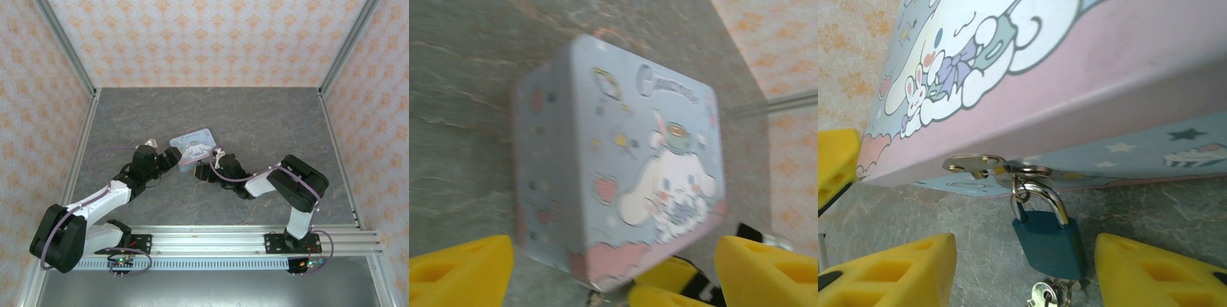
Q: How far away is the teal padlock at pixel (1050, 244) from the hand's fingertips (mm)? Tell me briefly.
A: My estimate: 11 millimeters.
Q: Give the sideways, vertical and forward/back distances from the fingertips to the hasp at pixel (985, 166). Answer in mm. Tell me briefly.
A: Looks like 11 millimeters left, 39 millimeters up and 9 millimeters back.
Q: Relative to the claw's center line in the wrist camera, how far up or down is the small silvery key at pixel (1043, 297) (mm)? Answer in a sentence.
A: That's 37 millimeters down, gripper frame.
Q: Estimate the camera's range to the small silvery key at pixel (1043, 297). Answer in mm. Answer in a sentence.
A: It's roughly 113 millimeters from the lens.
